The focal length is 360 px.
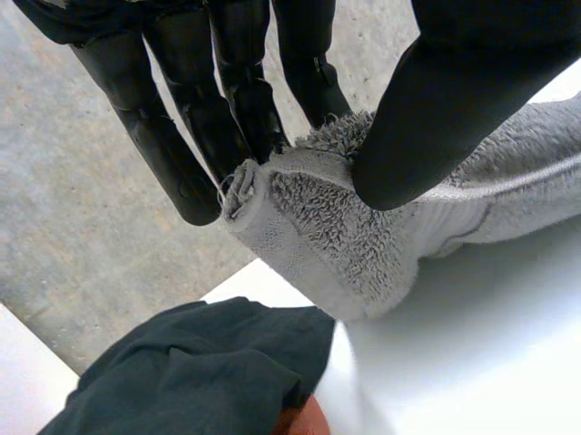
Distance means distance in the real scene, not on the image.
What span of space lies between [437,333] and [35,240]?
0.557 meters

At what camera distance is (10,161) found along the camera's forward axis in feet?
1.632

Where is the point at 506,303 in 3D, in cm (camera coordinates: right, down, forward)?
(17.6, 6.8, 28.9)

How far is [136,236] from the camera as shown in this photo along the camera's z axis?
0.574 m

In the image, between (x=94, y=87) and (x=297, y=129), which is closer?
(x=94, y=87)

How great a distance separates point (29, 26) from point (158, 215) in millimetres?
305

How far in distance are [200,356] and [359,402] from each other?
0.491 feet

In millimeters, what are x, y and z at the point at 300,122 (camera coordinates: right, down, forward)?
(15, -175, 637)

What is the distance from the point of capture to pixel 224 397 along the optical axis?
279 mm

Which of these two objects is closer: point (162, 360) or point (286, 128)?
point (162, 360)

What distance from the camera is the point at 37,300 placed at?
0.543m

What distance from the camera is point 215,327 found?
1.306 ft

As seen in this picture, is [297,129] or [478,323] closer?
[478,323]

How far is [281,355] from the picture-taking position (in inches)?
13.63

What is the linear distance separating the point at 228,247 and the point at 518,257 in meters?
0.444

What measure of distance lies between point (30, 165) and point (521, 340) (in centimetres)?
61.9

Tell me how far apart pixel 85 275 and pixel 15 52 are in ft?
1.081

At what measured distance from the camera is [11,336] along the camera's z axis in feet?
1.688

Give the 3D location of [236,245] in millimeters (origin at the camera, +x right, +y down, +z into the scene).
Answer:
(-98, 44, 636)

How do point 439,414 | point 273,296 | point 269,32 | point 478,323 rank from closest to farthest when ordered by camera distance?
point 439,414 < point 478,323 < point 273,296 < point 269,32

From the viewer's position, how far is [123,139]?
0.541 m

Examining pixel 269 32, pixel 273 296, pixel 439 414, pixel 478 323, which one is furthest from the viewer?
pixel 269 32

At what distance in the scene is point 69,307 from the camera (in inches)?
22.07
